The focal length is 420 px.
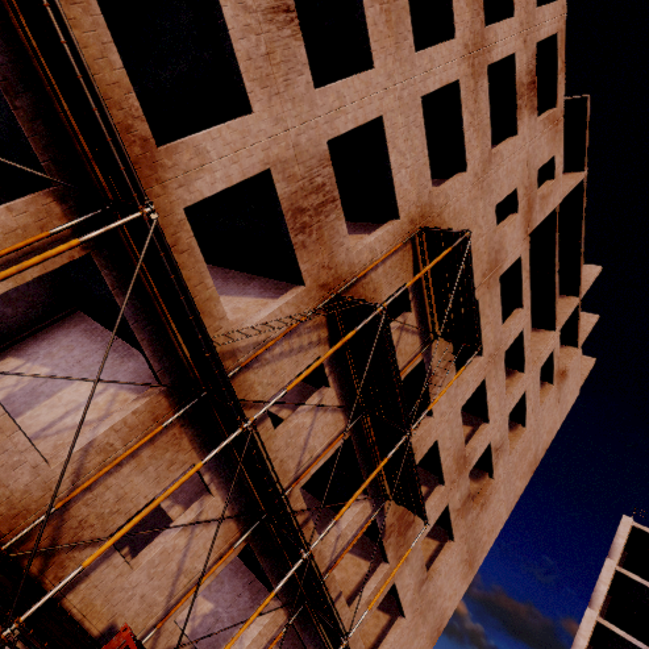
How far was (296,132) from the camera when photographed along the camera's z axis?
8876mm

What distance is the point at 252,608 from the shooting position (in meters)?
16.6

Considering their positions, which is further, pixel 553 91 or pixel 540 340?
pixel 540 340

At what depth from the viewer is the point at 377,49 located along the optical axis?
1005 cm

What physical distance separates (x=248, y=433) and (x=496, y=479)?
19319mm

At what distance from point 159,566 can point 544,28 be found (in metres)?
21.5

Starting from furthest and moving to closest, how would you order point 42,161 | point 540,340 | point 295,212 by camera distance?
1. point 540,340
2. point 295,212
3. point 42,161

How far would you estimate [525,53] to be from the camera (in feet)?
50.9

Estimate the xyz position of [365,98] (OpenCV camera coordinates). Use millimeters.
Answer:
(980, -5592, 10128)

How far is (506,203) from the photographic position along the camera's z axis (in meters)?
18.8

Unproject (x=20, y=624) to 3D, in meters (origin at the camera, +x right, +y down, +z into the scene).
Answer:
(-3.91, 3.83, 5.36)

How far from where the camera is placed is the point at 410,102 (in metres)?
11.4

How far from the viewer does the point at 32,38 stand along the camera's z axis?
5272 mm

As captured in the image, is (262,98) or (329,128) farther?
(329,128)

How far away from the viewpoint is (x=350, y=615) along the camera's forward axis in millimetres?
15187

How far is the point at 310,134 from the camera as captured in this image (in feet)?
30.0

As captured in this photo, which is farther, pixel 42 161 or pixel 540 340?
pixel 540 340

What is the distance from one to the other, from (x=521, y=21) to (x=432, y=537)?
2207 cm

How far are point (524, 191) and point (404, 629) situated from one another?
18938 mm

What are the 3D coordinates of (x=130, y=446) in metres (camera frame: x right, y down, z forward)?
(-3.65, 2.28, 7.80)

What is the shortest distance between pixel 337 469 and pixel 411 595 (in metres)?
6.86

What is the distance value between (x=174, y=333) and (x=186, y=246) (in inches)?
64.5

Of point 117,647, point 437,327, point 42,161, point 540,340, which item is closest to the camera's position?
point 42,161
